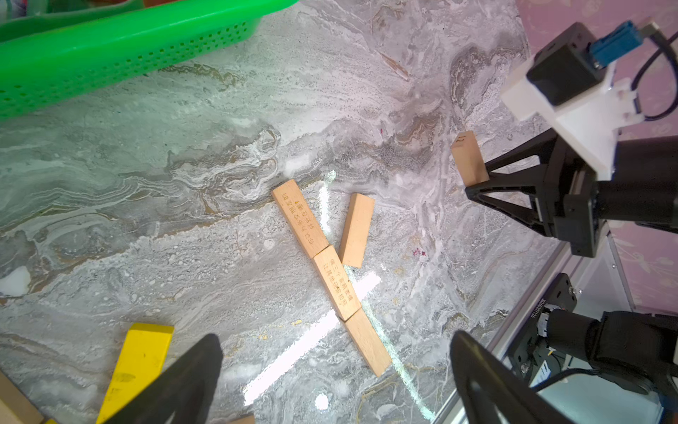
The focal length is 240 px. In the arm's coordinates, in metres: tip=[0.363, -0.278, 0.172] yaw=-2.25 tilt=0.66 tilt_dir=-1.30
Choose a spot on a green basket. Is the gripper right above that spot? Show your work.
Green basket: pixel (62, 62)
Going straight down, the gripper lands at: (272, 271)
Offset right in the image: about -0.112 m
Offset up in the image: about 0.116 m
Image right, in the arm's axes = (cos(yaw), sin(yaw)) = (cos(-2.25), sin(-2.25)) = (-0.628, -0.778)
Image up, in the arm's axes = (-sin(yaw), cos(yaw)) = (0.778, -0.628)
Move = offset right * image right + offset up * image up = -0.112 * (-0.628, -0.778) + 0.116 * (0.778, -0.628) = (0.161, 0.014) m
Target = tip + move = (0.363, -0.278) + (0.161, 0.014) = (0.524, -0.264) m
Length of the move = sqrt(0.161^2 + 0.014^2) = 0.162 m
Lined up (within 0.02 m)? 0.162 >= 0.02, so no
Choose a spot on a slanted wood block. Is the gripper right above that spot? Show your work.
Slanted wood block: pixel (288, 196)
Going straight down, the gripper lands at: (272, 271)
Offset right in the image: about 0.013 m
Offset up in the image: about 0.070 m
Image right, in the arm's axes = (cos(yaw), sin(yaw)) = (cos(-2.25), sin(-2.25)) = (-0.628, -0.778)
Image up, in the arm's axes = (-sin(yaw), cos(yaw)) = (0.778, -0.628)
Move = offset right * image right + offset up * image up = 0.013 * (-0.628, -0.778) + 0.070 * (0.778, -0.628) = (0.046, -0.054) m
Target = tip + move = (0.363, -0.278) + (0.046, -0.054) = (0.409, -0.332) m
Length of the move = sqrt(0.046^2 + (-0.054)^2) = 0.071 m
Lined up (within 0.02 m)? 0.071 >= 0.02, so no
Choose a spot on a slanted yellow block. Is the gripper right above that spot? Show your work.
Slanted yellow block: pixel (149, 337)
Going straight down, the gripper lands at: (272, 271)
Offset right in the image: about -0.096 m
Offset up in the image: about -0.037 m
Image right, in the arm's axes = (cos(yaw), sin(yaw)) = (cos(-2.25), sin(-2.25)) = (-0.628, -0.778)
Image up, in the arm's axes = (-sin(yaw), cos(yaw)) = (0.778, -0.628)
Move = offset right * image right + offset up * image up = -0.096 * (-0.628, -0.778) + (-0.037) * (0.778, -0.628) = (0.032, 0.098) m
Target = tip + move = (0.363, -0.278) + (0.032, 0.098) = (0.395, -0.180) m
Length of the move = sqrt(0.032^2 + 0.098^2) = 0.103 m
Lined up (within 0.02 m)? 0.103 >= 0.02, so no
